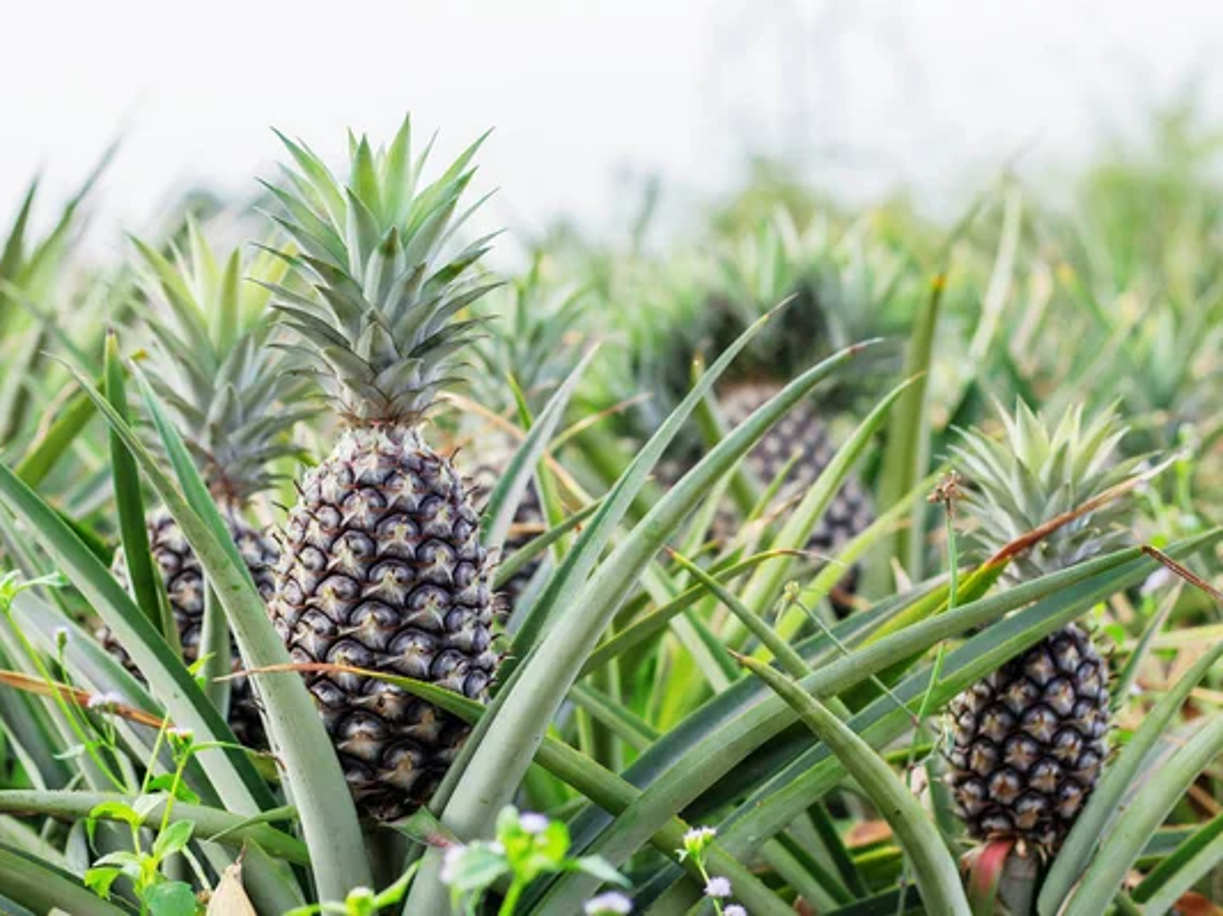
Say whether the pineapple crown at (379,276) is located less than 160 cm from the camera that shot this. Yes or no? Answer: yes
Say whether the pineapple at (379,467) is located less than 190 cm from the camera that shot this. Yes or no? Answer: yes
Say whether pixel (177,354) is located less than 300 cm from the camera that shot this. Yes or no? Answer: yes
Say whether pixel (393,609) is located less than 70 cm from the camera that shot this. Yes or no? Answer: no
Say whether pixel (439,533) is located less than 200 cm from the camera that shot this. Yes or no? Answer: yes
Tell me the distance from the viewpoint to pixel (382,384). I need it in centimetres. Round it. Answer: approximately 94 cm
